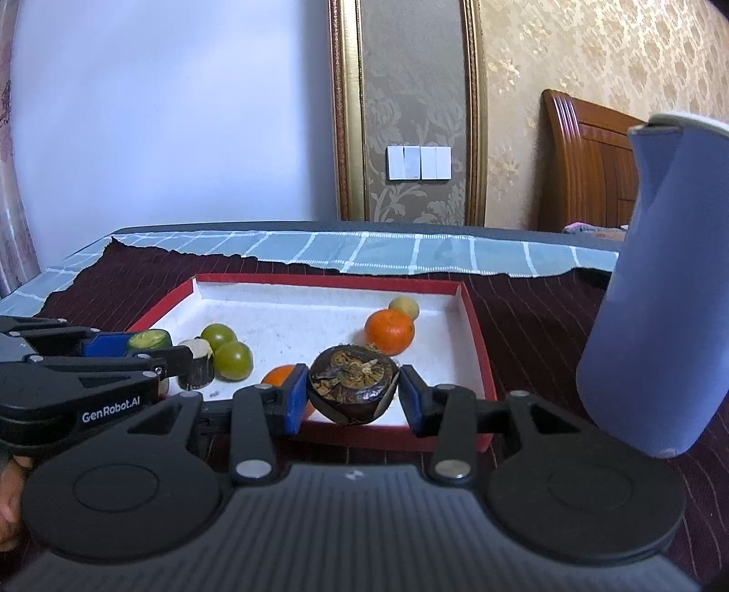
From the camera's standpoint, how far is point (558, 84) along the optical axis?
0.795 metres

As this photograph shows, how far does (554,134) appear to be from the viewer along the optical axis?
0.804 metres

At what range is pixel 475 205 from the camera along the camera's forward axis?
89.9 centimetres

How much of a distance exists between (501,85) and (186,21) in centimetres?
97.3

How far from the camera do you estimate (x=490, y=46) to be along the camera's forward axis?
29.37 inches

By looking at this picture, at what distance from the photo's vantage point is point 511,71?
78.1 cm

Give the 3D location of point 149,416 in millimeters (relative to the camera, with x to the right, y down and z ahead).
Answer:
(-52, 33, 71)

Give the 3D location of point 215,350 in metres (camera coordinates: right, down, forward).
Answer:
(-0.119, 0.053, 0.273)

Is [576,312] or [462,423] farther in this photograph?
[576,312]

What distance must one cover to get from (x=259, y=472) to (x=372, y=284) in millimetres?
309

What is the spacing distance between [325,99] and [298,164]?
20.7cm

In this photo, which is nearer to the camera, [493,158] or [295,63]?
[295,63]

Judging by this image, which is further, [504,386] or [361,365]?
[504,386]

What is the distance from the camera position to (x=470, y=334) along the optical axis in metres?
0.282

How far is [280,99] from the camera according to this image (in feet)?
2.727

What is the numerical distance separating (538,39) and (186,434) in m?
1.221

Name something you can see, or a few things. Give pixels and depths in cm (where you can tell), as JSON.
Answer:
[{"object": "dark cut stub", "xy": [196, 362]}, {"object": "red-rimmed white tray", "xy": [471, 320], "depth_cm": 29.2}, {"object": "tall blue jug", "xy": [660, 283]}, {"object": "dark brown fruit", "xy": [351, 383], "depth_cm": 12.8}]

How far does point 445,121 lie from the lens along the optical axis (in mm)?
803
